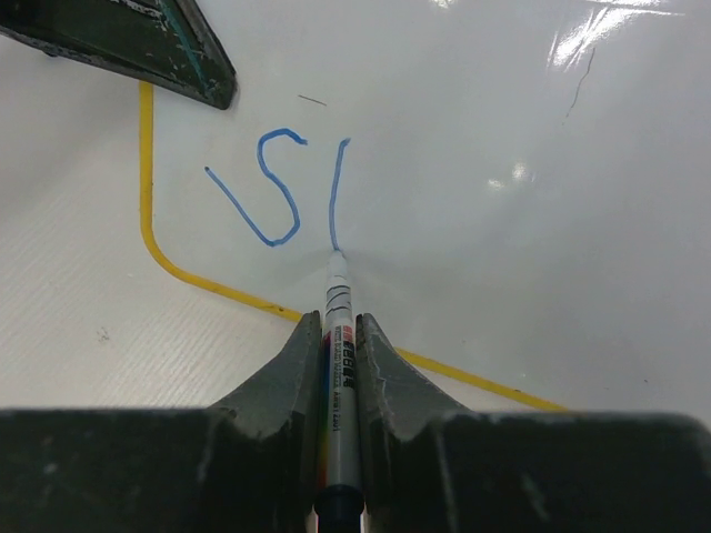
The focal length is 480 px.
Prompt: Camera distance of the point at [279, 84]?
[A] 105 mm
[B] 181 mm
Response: [B] 181 mm

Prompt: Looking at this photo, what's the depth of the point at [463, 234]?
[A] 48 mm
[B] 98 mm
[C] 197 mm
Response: [C] 197 mm

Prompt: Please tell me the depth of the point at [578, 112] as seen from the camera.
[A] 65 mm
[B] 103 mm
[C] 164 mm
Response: [C] 164 mm

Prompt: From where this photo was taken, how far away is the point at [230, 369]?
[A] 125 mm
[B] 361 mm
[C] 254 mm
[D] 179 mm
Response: [C] 254 mm

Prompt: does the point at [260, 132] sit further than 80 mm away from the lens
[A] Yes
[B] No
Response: [A] Yes

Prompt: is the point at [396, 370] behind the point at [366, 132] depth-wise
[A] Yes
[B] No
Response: [B] No

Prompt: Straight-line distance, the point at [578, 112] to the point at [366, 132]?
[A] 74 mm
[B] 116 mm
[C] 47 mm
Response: [A] 74 mm

